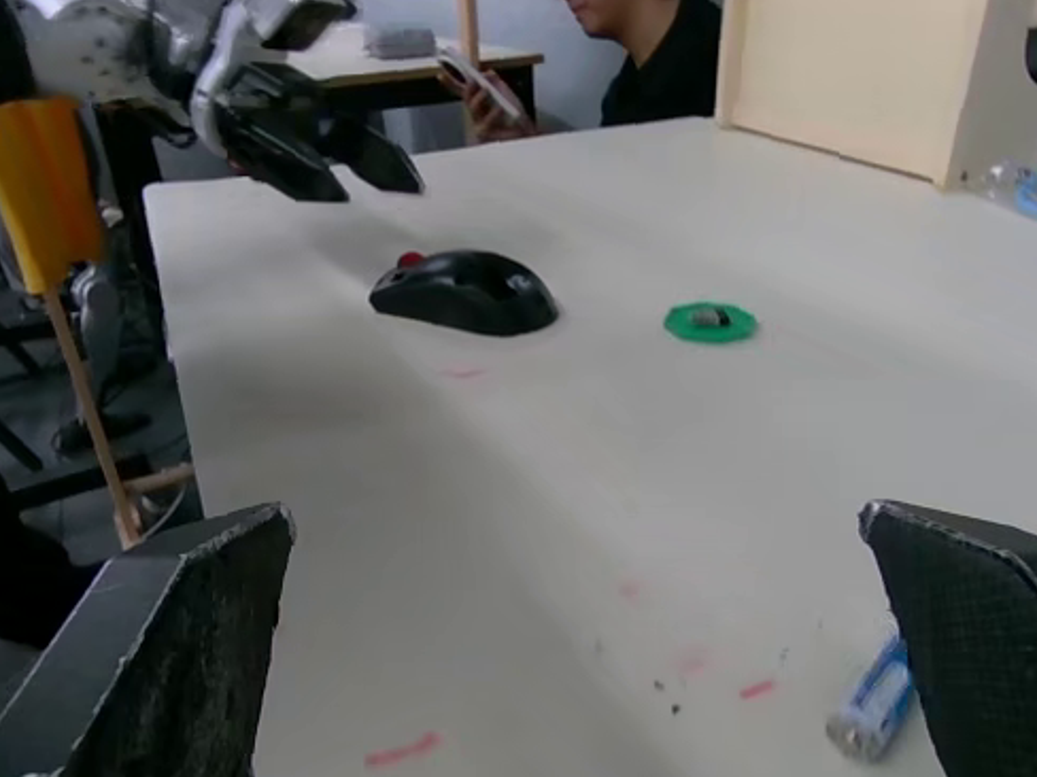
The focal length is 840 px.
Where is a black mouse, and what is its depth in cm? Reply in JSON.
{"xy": [479, 291], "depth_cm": 43.9}
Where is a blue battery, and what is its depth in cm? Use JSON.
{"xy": [865, 727], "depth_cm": 20.5}
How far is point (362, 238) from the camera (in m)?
0.606
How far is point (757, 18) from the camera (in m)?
0.807
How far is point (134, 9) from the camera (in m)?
0.425
